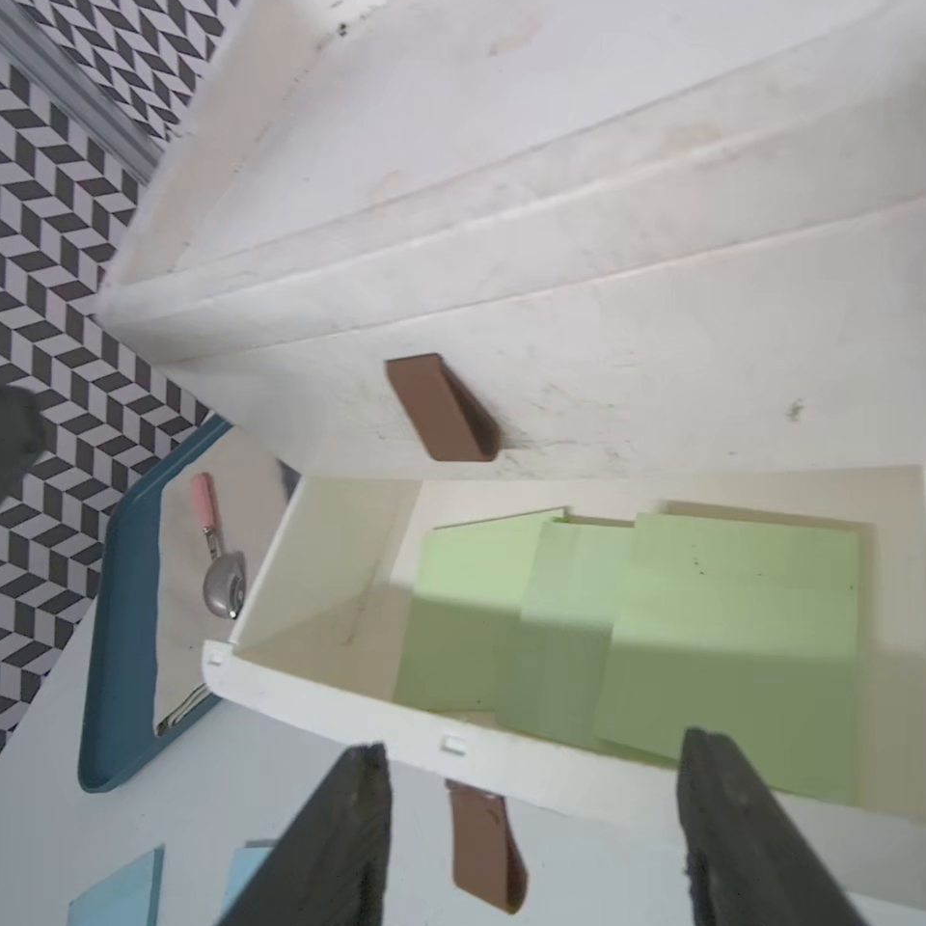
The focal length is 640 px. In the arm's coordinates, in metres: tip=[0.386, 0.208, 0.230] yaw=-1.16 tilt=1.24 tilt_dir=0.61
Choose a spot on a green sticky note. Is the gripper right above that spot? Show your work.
Green sticky note: at (737, 645)
Spot straight below the gripper: (641, 837)
Gap right in the picture ≈ 0.019 m
Gap up in the picture ≈ 0.055 m
Picture right, in the arm's axes = (cos(yaw), sin(yaw)) = (cos(-1.16), sin(-1.16)) = (0.399, -0.917)
Picture up, in the arm's axes = (-sin(yaw), cos(yaw)) = (0.917, 0.399)
Move = gap right × picture right + gap up × picture up = 0.019 × (0.399, -0.917) + 0.055 × (0.917, 0.399) = (0.058, 0.005) m
Goal = tip + move = (0.386, 0.208) + (0.058, 0.005) = (0.444, 0.213) m
Length of the move = √(0.058² + 0.005²) = 0.058 m
Lined up (within 0.02 m)? 0.058 ≥ 0.02, so no
